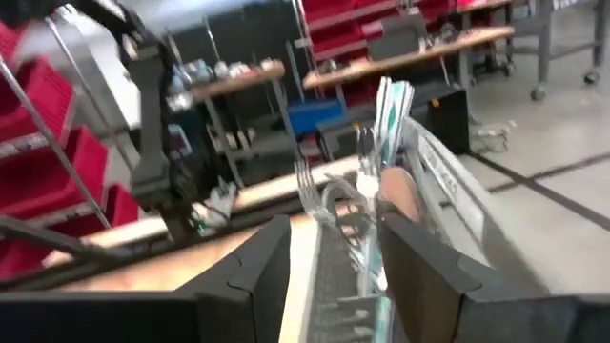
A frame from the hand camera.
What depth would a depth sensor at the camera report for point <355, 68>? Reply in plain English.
The depth of point <355, 68> is 2.92 m.

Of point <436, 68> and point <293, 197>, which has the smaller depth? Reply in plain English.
Of the two, point <436, 68> and point <293, 197>, the one nearest the camera is point <293, 197>.

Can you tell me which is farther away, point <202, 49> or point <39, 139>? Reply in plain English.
In terms of distance to the camera, between point <202, 49> and point <39, 139> the larger belongs to point <202, 49>.

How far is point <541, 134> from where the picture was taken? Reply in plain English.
From where the picture was taken, point <541, 134> is about 2.35 m away.

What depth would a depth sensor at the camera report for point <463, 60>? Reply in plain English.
From where the picture was taken, point <463, 60> is about 2.92 m away.

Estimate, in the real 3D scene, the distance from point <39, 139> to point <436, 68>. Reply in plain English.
Going straight from point <39, 139> to point <436, 68> covers 3.14 m.

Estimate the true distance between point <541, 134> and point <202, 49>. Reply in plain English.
The distance separating point <541, 134> and point <202, 49> is roughly 4.05 m.

